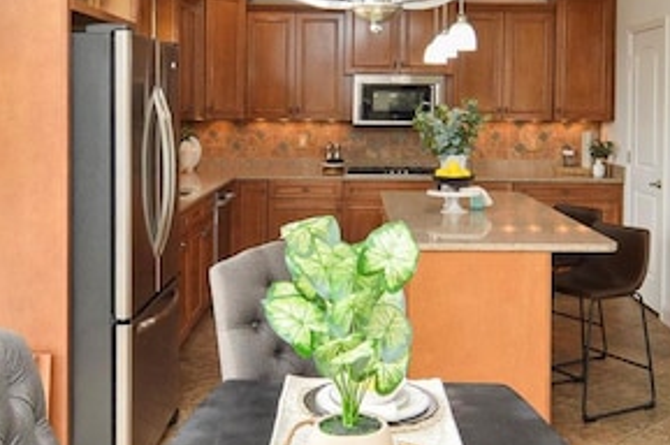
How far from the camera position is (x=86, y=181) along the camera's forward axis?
11.3 feet

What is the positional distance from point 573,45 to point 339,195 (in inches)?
87.4

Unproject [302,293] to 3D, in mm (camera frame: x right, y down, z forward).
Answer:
(-44, 97, 1388)

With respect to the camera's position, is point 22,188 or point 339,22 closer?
point 22,188

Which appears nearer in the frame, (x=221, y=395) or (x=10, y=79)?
(x=221, y=395)

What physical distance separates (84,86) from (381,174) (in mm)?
4993

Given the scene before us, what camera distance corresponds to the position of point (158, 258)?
3.88m

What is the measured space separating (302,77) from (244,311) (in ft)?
19.4

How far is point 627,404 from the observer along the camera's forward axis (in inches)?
191

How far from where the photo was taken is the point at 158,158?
377cm

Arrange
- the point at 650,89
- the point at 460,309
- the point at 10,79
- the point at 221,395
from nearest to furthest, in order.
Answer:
the point at 221,395 < the point at 10,79 < the point at 460,309 < the point at 650,89

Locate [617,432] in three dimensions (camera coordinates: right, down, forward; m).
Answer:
(1.24, 0.92, 4.39)

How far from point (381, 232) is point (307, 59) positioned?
711 cm

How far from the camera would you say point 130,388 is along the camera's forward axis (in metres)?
3.52

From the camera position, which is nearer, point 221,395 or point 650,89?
point 221,395

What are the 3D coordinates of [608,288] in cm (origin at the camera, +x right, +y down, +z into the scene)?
(128, 31, 474)

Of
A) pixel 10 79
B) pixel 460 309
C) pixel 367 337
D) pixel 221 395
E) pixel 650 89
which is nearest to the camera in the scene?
pixel 367 337

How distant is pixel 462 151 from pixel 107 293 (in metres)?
2.42

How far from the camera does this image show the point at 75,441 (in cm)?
348

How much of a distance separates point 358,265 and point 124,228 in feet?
7.20

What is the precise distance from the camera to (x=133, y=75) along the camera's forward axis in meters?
3.48

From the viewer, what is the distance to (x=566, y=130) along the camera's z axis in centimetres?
868

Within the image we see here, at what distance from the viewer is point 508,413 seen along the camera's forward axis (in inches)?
82.5
